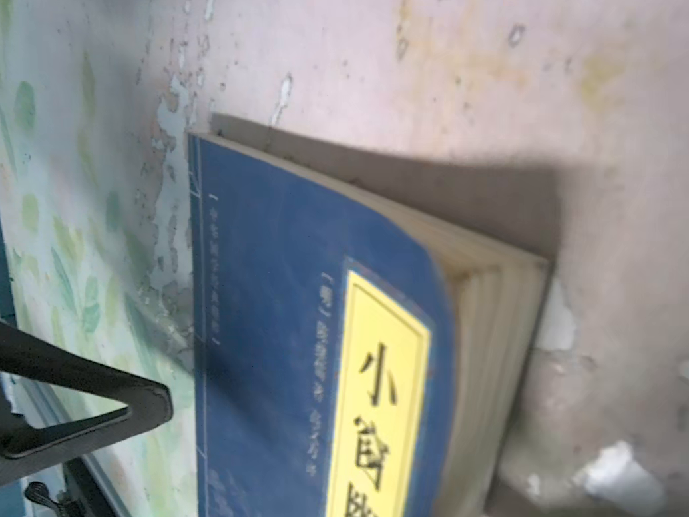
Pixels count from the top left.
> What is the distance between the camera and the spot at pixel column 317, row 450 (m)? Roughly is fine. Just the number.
0.10
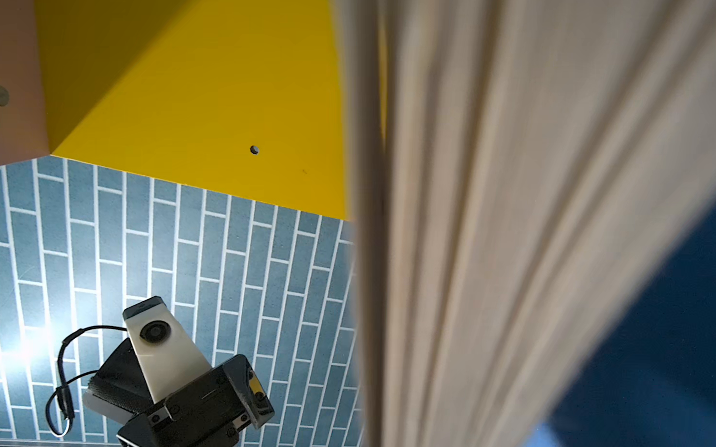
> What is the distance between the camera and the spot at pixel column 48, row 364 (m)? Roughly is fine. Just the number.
0.69
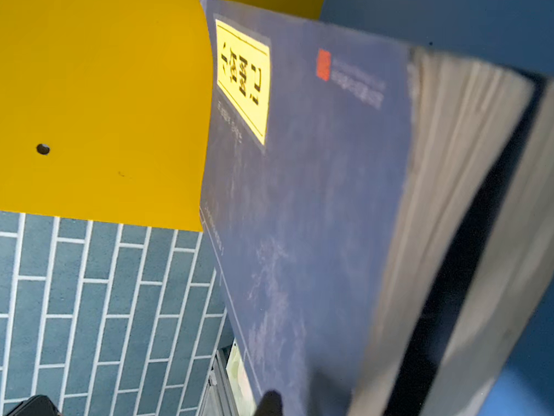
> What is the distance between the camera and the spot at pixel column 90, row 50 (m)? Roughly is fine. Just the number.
0.20
